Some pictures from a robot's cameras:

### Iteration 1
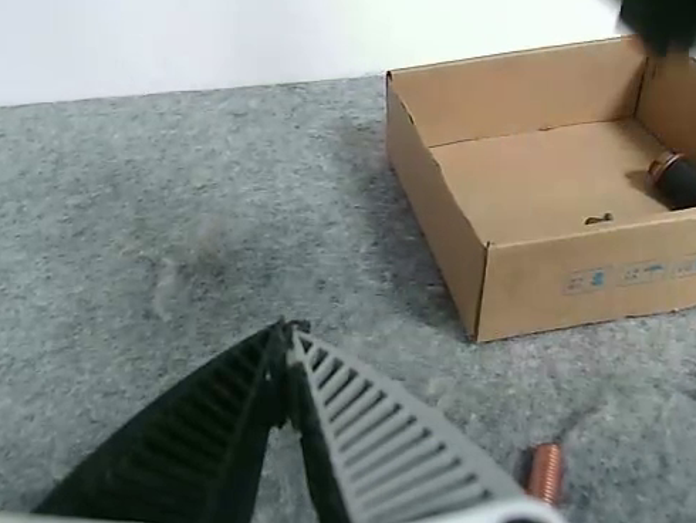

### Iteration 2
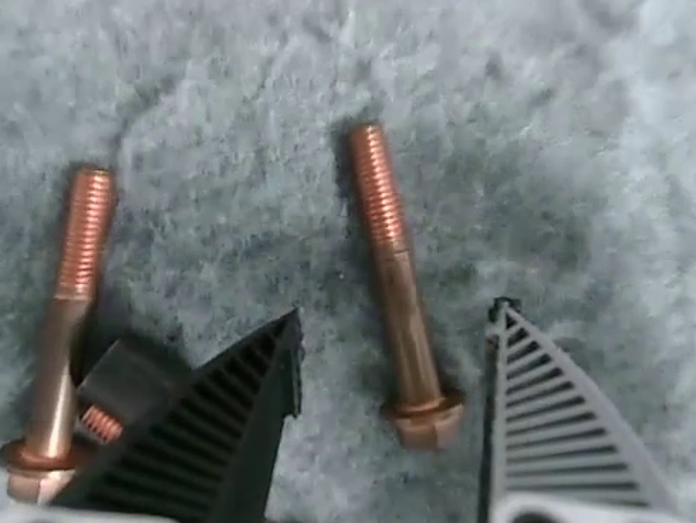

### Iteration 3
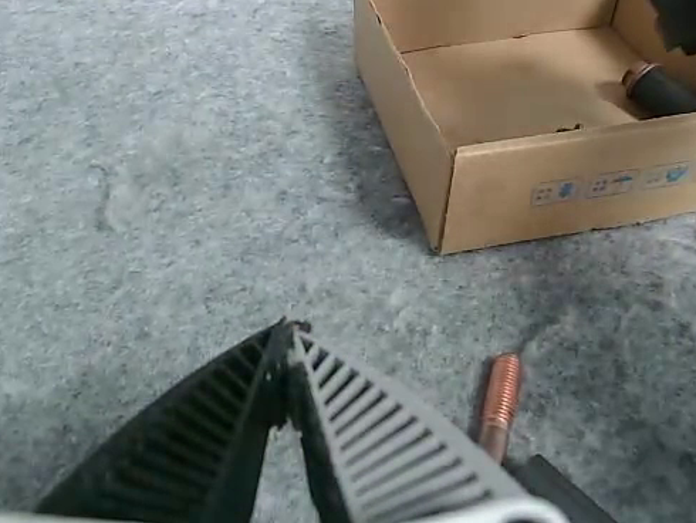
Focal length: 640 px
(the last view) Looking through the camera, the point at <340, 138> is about 0.304m away.
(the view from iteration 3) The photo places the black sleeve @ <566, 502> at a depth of 0.182m.
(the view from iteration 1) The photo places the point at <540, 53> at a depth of 0.339m.
